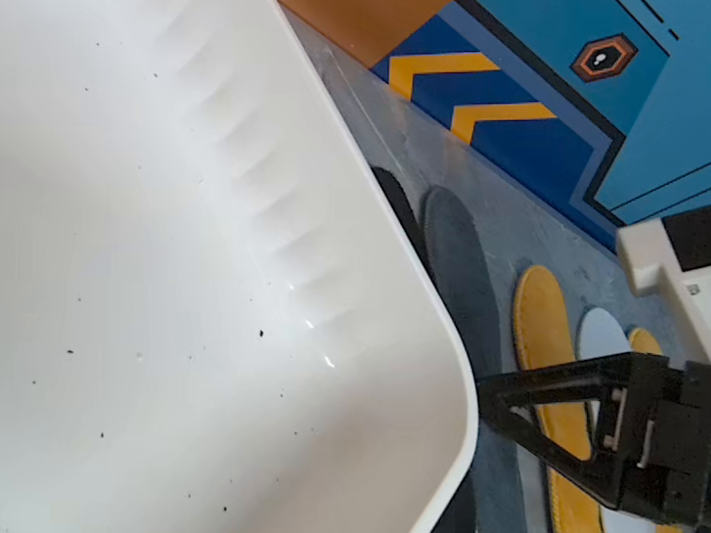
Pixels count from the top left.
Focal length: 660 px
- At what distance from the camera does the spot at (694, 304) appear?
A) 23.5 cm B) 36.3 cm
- B
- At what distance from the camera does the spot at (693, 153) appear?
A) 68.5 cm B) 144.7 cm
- A
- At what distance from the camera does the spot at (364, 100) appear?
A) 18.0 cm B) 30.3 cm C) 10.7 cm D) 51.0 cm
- D
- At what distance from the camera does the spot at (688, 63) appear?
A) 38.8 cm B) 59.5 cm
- B
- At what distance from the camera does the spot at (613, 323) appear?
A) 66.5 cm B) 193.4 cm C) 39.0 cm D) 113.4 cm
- A
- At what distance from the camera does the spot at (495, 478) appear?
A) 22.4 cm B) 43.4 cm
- B
